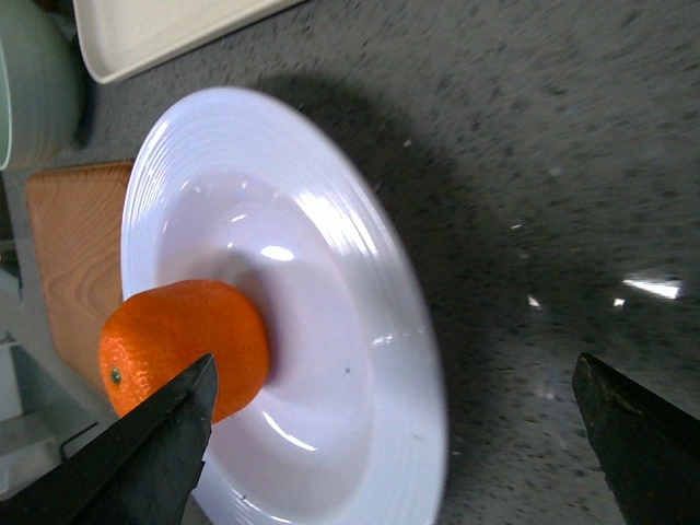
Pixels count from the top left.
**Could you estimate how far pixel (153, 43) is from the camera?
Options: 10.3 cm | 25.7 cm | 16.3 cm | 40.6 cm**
25.7 cm

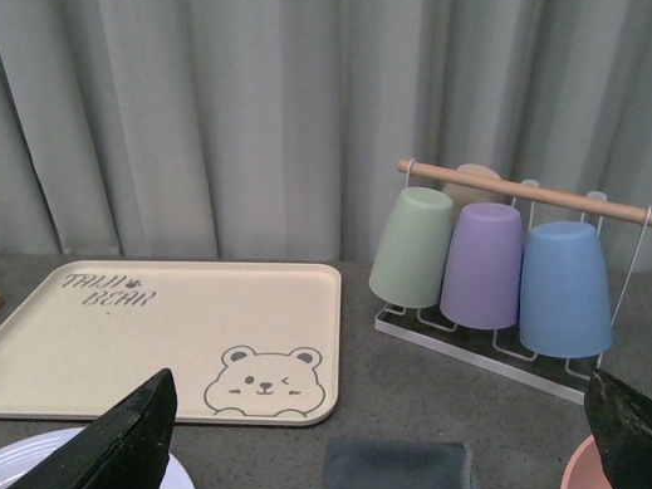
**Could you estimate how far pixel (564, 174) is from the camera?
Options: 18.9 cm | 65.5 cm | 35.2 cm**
65.5 cm

